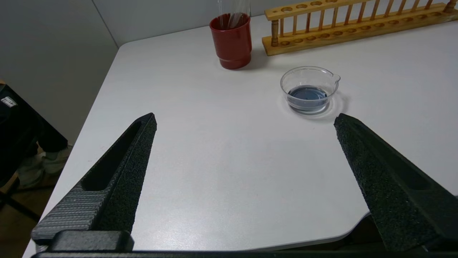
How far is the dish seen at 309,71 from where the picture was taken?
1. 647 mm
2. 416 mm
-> 2. 416 mm
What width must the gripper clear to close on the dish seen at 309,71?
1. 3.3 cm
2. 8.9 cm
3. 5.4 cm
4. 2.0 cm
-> 2. 8.9 cm
